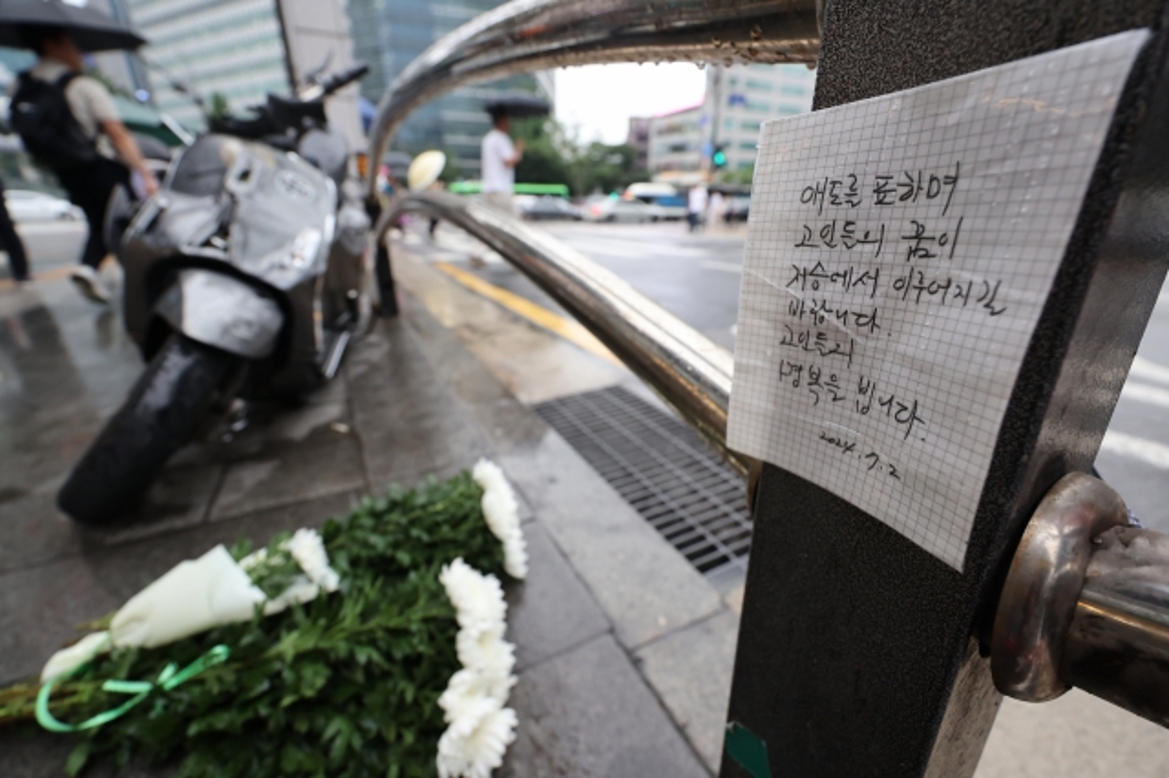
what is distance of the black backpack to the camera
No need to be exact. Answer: 2.6 m.
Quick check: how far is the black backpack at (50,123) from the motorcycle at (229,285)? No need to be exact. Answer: 1.9 m.
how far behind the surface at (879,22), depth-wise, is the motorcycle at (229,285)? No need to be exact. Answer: 1.0 m.
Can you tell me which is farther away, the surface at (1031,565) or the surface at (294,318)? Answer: The surface at (294,318).
